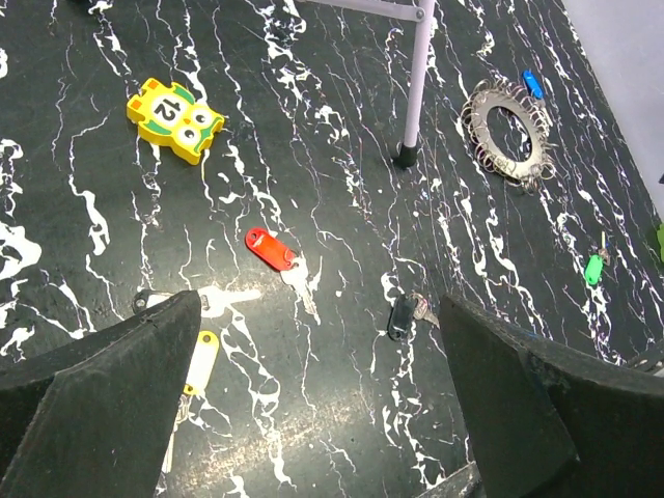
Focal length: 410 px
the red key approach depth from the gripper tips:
15.6 centimeters
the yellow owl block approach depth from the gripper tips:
22.3 centimeters
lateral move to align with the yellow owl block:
Left by 13.0 centimeters
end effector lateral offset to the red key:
Left by 5.4 centimeters
